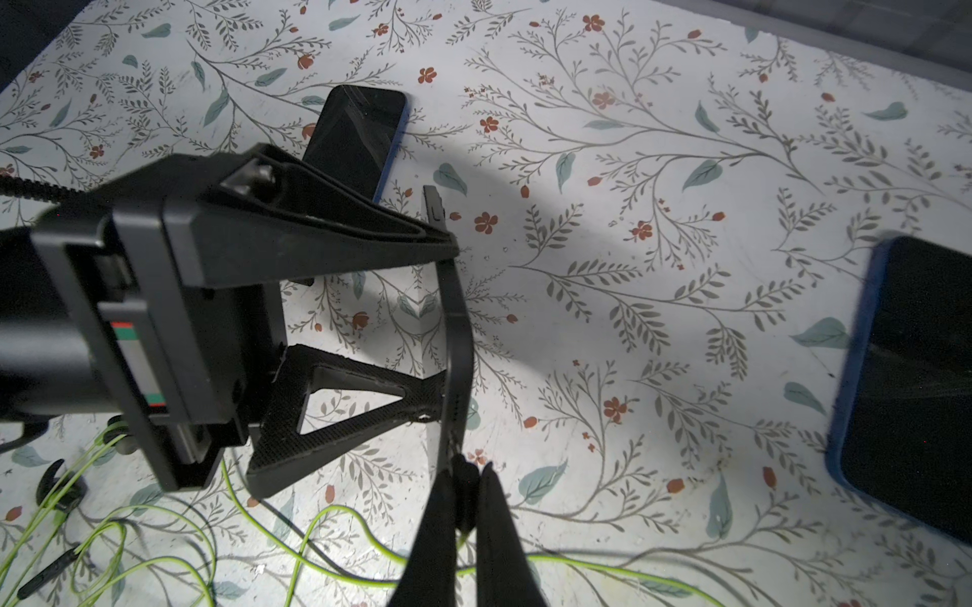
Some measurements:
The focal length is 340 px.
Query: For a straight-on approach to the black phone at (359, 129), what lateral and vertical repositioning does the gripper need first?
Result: 89 mm left, 79 mm up
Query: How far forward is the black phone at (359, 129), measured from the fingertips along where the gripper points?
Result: ~231 mm
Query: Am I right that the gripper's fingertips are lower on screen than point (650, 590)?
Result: no
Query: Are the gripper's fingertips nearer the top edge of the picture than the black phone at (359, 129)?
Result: no
